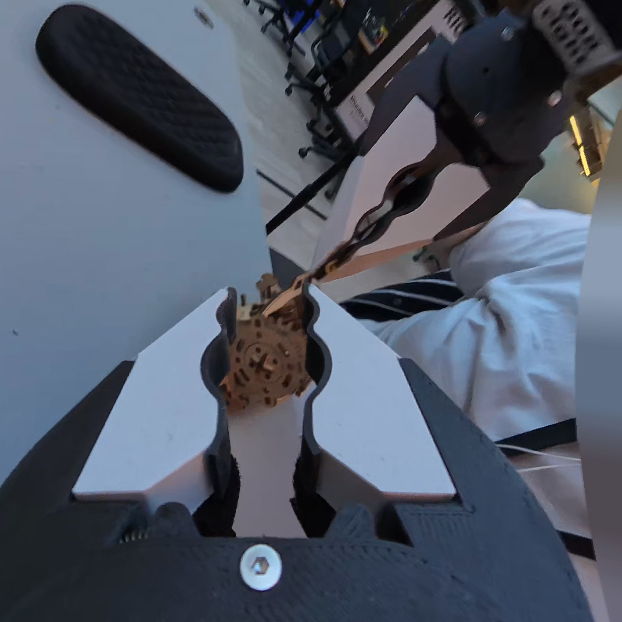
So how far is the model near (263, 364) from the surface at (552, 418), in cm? approximately 23.1cm
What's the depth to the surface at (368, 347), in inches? approximately 4.0in
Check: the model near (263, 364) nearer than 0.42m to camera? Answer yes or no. yes
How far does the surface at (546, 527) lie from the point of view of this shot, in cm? approximately 6.2cm
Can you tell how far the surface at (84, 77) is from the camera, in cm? approximately 24.0cm
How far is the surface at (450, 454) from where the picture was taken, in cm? approximately 7.2cm
